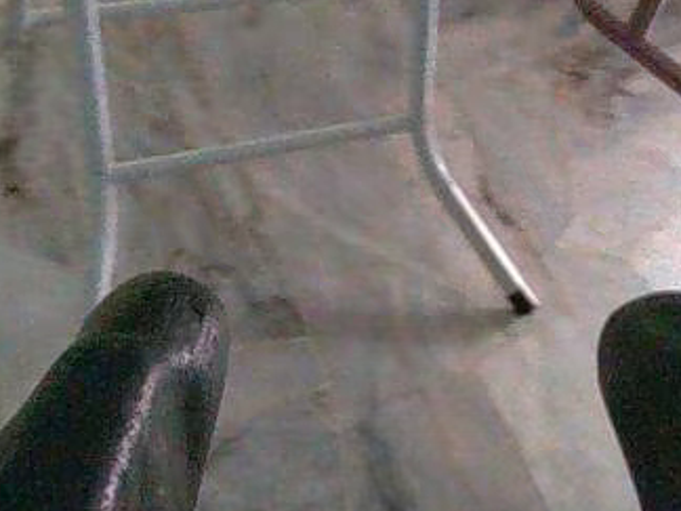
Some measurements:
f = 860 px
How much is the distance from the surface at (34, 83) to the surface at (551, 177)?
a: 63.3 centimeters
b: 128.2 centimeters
a: 63.3 centimeters
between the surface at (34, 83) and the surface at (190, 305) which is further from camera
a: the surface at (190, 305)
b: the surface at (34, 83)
b: the surface at (34, 83)
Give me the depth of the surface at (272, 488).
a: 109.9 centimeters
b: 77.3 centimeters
b: 77.3 centimeters
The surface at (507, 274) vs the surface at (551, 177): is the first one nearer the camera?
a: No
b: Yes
b: Yes
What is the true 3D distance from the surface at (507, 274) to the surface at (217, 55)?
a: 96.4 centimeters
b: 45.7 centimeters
b: 45.7 centimeters
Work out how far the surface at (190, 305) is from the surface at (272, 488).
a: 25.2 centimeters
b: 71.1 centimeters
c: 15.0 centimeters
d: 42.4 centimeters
b: 71.1 centimeters
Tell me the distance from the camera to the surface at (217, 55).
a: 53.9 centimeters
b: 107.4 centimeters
b: 107.4 centimeters
